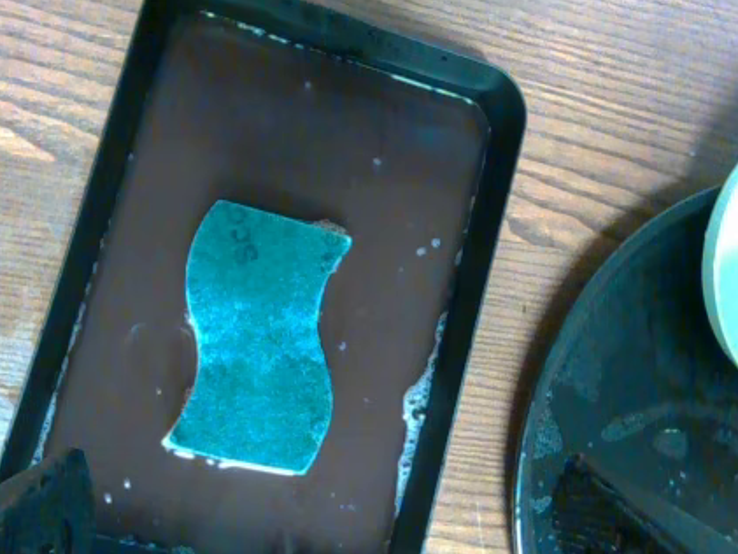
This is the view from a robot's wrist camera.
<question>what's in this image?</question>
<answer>A teal wavy-edged sponge sits in a dark rectangular tray on a wooden table, next to a round dark dish with a pale green item at the right edge.</answer>
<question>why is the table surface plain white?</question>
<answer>It isn't white, it's brown with a visible wood grain.</answer>
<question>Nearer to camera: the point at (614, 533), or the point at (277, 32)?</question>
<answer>The point at (614, 533).</answer>
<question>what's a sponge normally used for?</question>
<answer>Scrubbing and washing dishes</answer>
